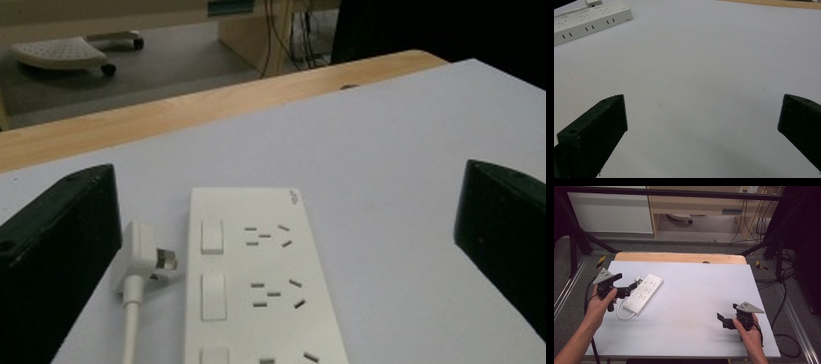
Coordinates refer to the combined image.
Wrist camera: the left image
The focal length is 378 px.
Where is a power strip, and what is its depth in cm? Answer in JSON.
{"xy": [262, 281], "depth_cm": 22.7}
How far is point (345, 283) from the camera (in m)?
0.261
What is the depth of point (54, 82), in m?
1.604
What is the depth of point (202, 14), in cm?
142.8
